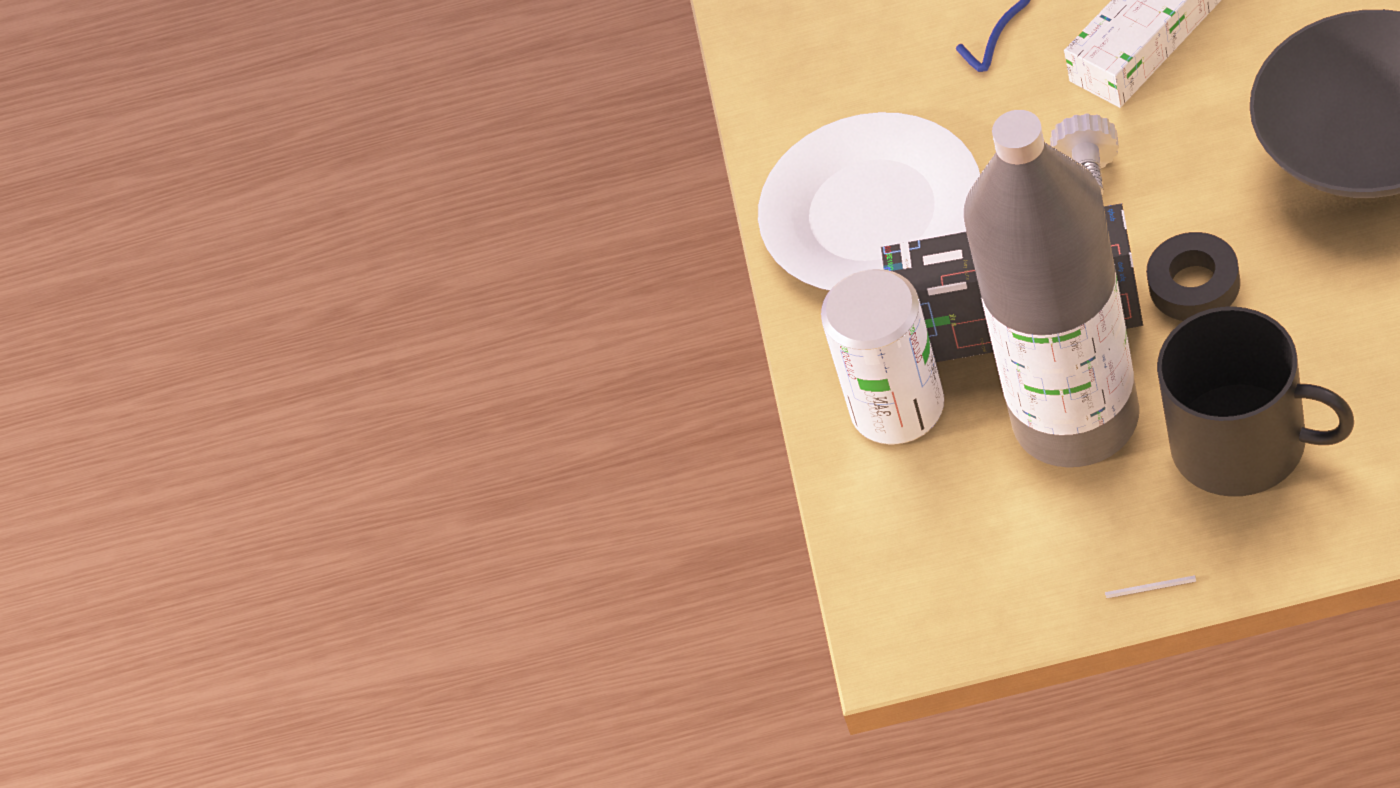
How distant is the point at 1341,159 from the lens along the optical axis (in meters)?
2.349

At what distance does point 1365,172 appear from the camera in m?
2.338

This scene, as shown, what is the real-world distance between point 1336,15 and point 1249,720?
35.75 inches

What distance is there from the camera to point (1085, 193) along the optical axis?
6.787ft

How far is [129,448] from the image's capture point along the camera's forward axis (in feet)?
11.575

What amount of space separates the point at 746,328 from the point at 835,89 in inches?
38.42

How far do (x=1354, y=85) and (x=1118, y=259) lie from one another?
264 millimetres

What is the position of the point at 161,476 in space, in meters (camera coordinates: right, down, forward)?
(-0.567, 0.087, 3.498)

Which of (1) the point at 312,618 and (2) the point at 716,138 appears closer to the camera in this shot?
(1) the point at 312,618

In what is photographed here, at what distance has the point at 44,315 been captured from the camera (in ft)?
12.006

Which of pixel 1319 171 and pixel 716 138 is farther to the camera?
pixel 716 138

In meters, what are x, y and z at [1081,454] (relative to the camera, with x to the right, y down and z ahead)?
(0.257, 0.041, 2.241)

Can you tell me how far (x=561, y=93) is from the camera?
3.688 meters

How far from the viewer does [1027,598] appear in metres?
2.202

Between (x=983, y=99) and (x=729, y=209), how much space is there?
3.628ft

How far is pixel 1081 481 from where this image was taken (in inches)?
88.40

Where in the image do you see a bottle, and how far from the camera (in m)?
(1051, 298), 2.097 m

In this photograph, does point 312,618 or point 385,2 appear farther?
point 385,2
